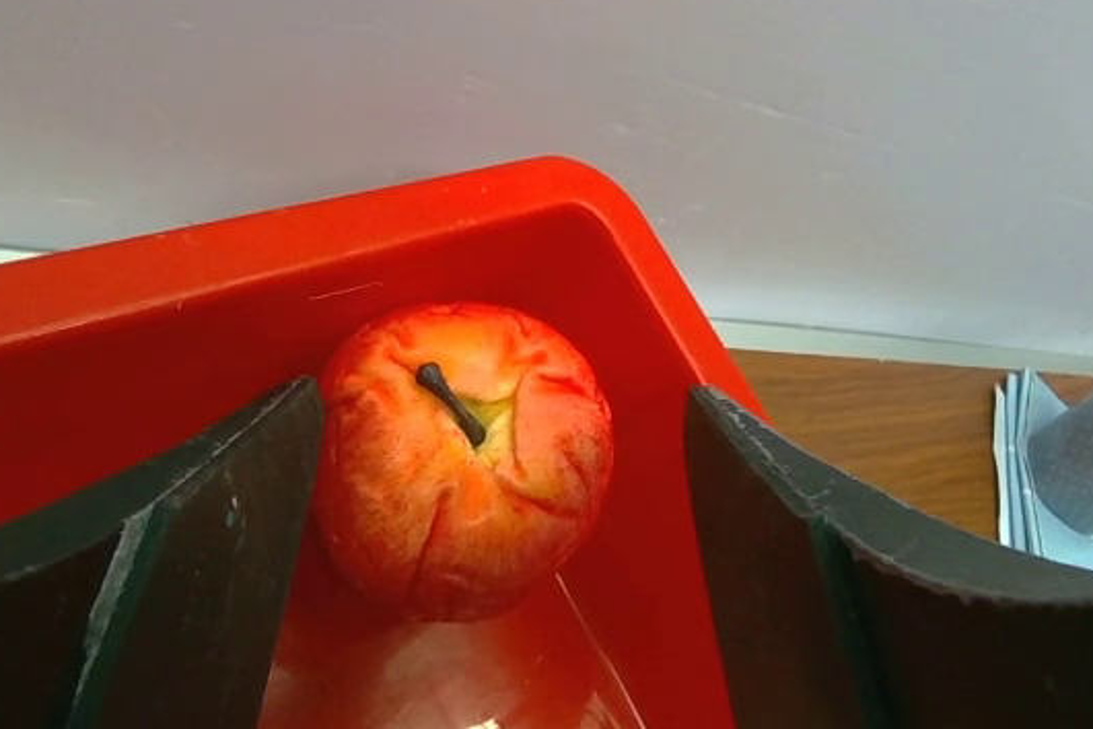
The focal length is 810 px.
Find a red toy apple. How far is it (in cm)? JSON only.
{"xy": [464, 472], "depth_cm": 14.9}
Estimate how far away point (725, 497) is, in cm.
11.8
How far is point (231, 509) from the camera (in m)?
0.11
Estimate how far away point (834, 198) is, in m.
0.27
